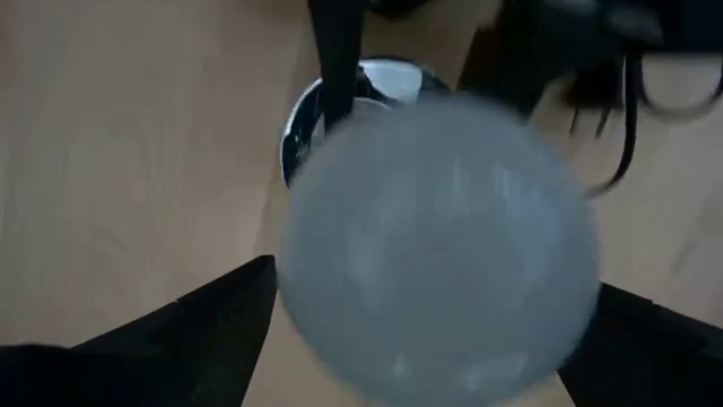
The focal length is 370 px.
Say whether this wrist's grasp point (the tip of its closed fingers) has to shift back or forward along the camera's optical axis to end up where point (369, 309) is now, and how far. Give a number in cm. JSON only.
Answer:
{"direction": "back", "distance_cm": 4.1}

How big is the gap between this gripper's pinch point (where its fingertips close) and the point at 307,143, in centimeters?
10.9

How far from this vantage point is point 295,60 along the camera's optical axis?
0.193m

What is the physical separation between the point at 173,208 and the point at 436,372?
193mm

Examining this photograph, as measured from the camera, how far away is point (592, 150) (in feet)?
0.732

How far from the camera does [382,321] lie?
0.068 metres

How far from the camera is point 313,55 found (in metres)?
0.194

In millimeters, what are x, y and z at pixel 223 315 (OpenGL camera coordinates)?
(-28, -22, -75)

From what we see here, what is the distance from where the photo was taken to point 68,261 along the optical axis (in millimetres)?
213

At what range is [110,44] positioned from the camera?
0.595ft

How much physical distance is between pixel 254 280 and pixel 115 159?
0.160m

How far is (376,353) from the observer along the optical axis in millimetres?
69

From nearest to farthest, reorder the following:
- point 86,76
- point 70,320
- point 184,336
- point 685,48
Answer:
point 184,336 → point 685,48 → point 86,76 → point 70,320

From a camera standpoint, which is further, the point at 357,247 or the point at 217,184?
the point at 217,184

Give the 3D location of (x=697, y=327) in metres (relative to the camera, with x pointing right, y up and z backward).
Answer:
(0.059, -0.022, -0.065)

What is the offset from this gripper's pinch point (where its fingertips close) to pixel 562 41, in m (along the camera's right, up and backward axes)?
(0.054, 0.072, -0.010)

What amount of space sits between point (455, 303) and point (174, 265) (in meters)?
0.207

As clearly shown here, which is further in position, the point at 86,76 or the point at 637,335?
the point at 86,76

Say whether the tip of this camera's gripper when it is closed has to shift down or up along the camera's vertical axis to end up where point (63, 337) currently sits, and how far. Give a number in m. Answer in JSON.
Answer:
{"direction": "down", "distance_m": 0.064}

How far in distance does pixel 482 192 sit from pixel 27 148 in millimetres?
236

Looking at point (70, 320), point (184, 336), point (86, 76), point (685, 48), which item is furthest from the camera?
point (70, 320)

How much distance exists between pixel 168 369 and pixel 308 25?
17.7 centimetres

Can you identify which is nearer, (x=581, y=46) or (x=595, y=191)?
(x=581, y=46)

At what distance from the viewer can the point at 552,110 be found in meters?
0.213

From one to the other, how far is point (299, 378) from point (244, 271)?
0.193 m

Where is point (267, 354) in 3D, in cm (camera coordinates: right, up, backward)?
(-6.5, -10.1, -24.9)

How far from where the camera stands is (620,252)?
245mm
